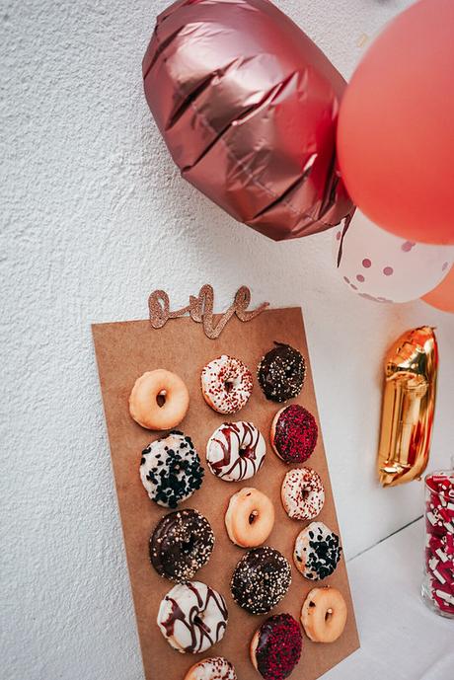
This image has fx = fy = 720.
From this vantage point, how far off is the glazed donut at column 192, row 617 (cm)?
86.9
If I'm looking through this camera, how far away is the donut with black sprinkles at column 181, row 545 (cm)?
86.9
Please tell me the depth of the glitter cardstock topper as seen from the camera. I need it in cm.
93.6
Estimate the distance from the camera to the pink sprinkle donut at column 226, row 384. I need it in cm.
94.4
In three-dimensional space, how far apart are the pink sprinkle donut at column 226, row 384 and the glazed donut at column 192, row 617 (cm)?
29.1
Please report the distance between the lens and the plain sugar donut at column 151, row 405. I need it in cm.
86.1
